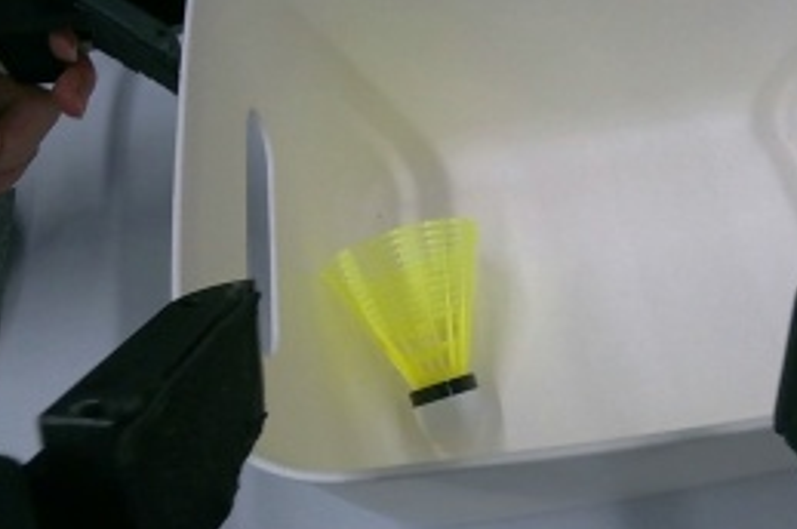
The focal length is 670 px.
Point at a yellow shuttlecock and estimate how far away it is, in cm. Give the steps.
Location: (423, 318)
Edges: (401, 226), (401, 376)
Size in the image = 376 - 226 = 150 px
Actual size ≈ 5.5 cm
Distance from the camera = focal length * actual size / size in the image = 670 * 5.5 / 150 = 24.6 cm
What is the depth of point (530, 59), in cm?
28.5
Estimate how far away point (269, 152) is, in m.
0.22
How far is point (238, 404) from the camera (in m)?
0.09
